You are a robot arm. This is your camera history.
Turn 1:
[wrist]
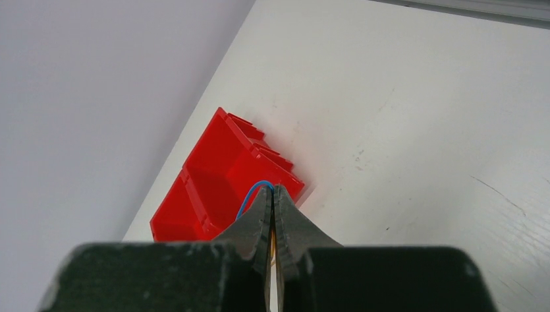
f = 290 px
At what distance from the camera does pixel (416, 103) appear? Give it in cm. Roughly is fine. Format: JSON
{"estimate_cm": 30}
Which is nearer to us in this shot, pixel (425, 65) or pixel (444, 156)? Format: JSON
{"estimate": "pixel (444, 156)"}
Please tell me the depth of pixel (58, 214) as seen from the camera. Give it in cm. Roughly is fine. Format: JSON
{"estimate_cm": 67}
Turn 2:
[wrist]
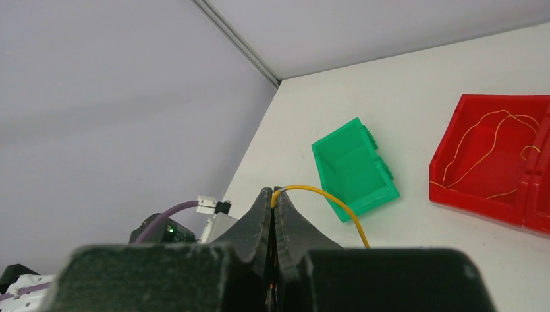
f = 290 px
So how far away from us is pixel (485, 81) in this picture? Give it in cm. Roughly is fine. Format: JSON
{"estimate_cm": 54}
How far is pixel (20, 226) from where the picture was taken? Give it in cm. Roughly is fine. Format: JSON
{"estimate_cm": 63}
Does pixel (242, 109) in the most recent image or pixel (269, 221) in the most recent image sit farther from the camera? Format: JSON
{"estimate": "pixel (242, 109) in the most recent image"}
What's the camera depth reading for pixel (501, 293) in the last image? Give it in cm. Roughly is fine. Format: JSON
{"estimate_cm": 37}
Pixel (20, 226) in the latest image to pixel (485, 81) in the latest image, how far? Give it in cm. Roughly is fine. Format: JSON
{"estimate_cm": 103}
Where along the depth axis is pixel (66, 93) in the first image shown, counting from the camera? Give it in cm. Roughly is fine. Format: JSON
{"estimate_cm": 55}
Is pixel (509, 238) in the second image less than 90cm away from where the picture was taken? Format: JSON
{"estimate": true}
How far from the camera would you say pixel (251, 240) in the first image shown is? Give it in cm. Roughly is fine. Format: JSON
{"estimate_cm": 8}
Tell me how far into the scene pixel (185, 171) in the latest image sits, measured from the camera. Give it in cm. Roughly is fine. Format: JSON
{"estimate_cm": 88}
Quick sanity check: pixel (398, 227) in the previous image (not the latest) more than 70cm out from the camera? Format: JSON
{"estimate": false}
